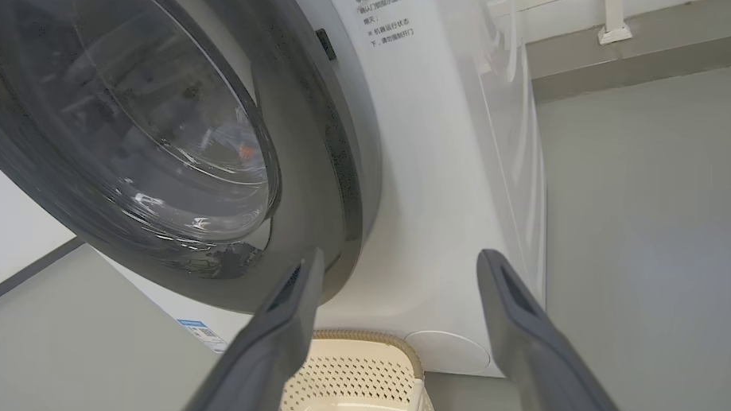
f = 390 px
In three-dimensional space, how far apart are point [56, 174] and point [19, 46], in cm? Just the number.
14.4

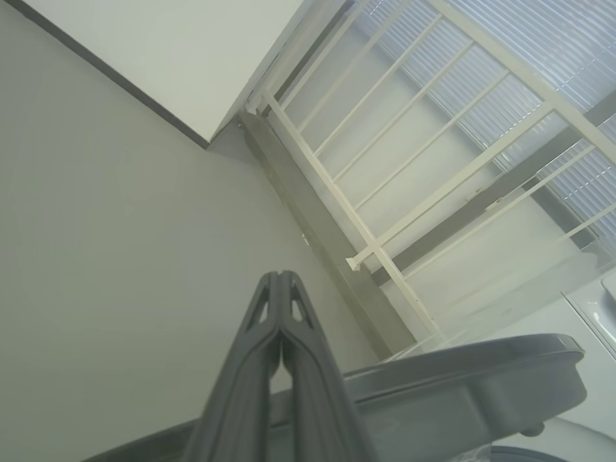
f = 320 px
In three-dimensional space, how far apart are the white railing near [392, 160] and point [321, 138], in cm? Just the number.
31.8

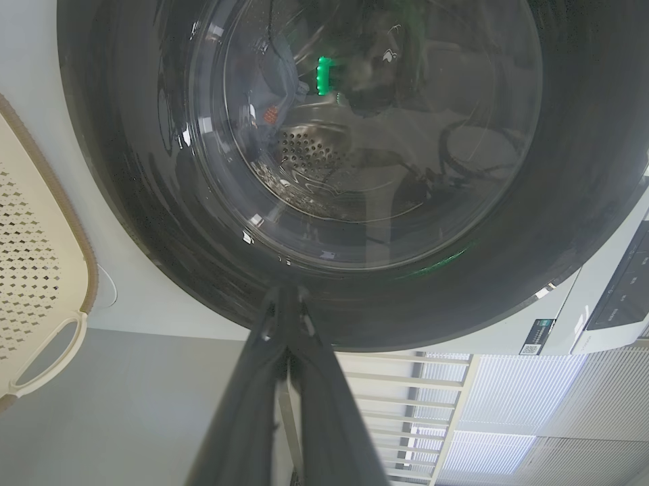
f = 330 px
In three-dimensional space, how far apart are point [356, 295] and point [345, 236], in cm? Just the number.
6.3

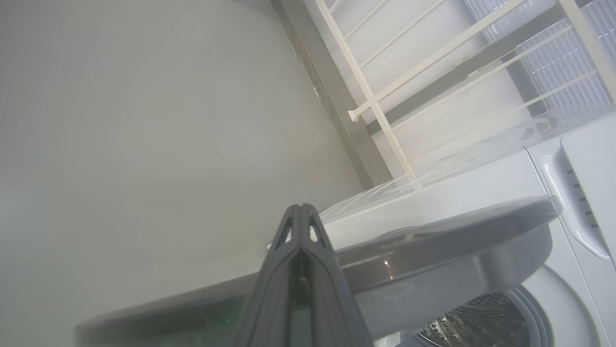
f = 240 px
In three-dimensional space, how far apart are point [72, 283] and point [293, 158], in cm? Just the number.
70.5

